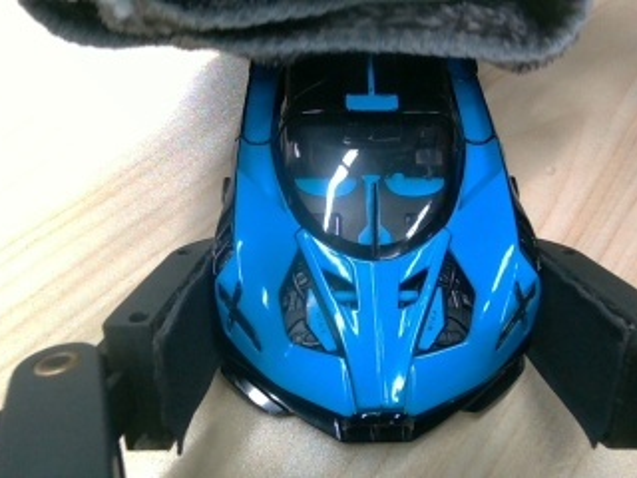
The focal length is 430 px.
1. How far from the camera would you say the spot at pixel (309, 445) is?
3.7 inches from the camera.
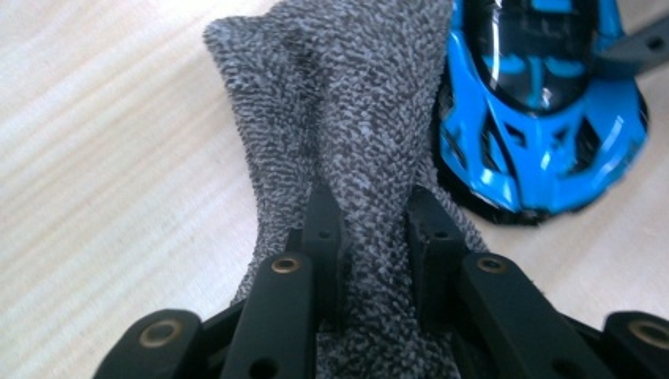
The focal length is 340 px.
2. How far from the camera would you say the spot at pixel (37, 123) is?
5.3 inches from the camera.
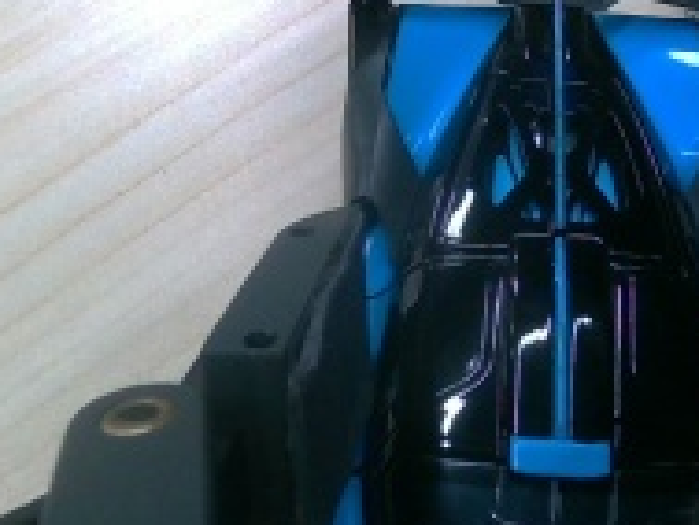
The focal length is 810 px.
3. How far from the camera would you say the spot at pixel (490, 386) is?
3.4 inches from the camera.
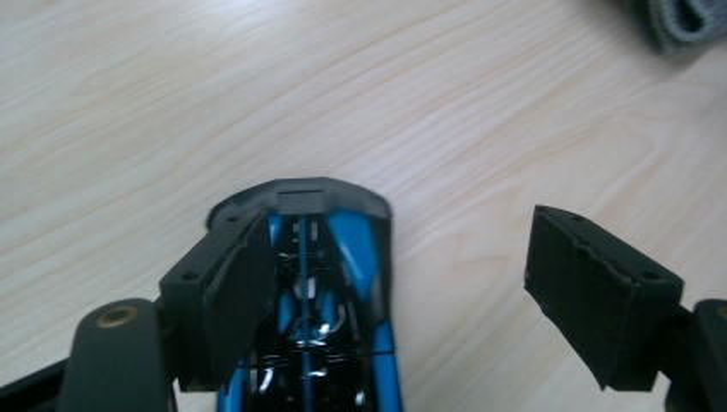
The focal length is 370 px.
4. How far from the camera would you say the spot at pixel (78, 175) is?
6.6 inches from the camera.
